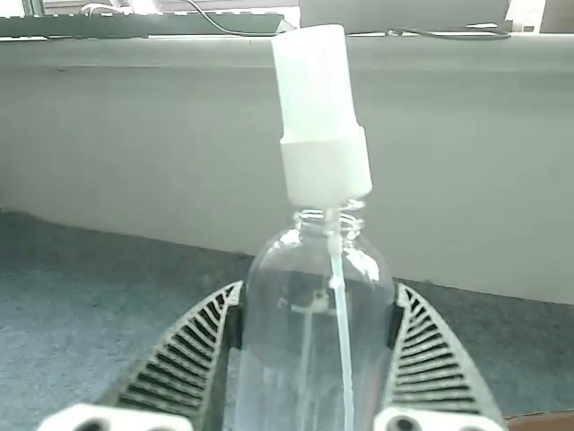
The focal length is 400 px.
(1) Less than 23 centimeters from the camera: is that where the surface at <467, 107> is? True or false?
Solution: False.
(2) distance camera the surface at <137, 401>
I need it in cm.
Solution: Roughly 8 centimeters.
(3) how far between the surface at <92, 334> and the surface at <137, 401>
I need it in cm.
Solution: Roughly 38 centimeters.
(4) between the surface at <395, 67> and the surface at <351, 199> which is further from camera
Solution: The surface at <395, 67>.
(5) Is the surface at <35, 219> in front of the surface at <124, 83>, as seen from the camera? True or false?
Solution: False.
